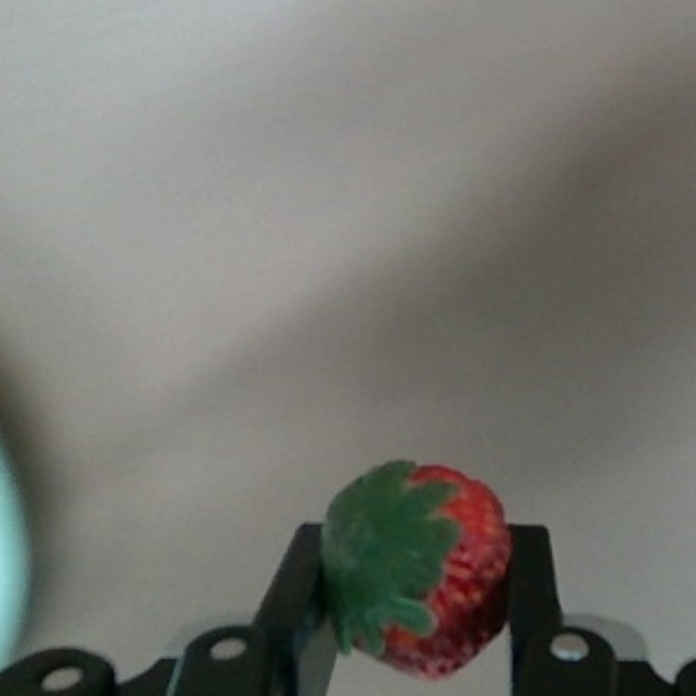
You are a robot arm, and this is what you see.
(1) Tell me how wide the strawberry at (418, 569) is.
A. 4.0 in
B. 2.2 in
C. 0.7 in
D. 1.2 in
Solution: D. 1.2 in
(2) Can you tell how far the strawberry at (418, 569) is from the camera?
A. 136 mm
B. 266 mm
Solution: A. 136 mm
